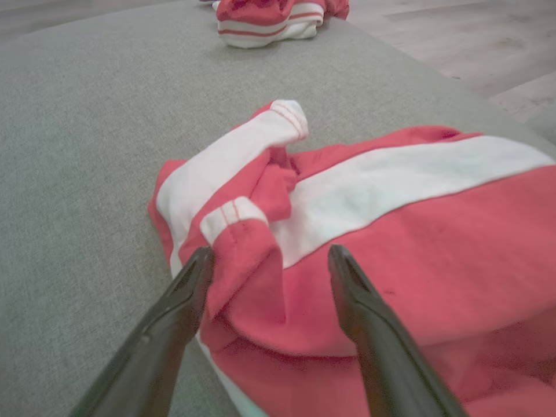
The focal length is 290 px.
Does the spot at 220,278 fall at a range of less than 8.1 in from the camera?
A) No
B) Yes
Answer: B
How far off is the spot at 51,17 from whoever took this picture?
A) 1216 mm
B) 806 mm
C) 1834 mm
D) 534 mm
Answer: A
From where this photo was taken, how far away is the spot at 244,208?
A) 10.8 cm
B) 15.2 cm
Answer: A
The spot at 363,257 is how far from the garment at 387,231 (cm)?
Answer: 1.6 cm
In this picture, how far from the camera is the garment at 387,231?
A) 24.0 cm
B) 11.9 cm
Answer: B
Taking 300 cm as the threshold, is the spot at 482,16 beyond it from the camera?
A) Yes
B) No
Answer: B
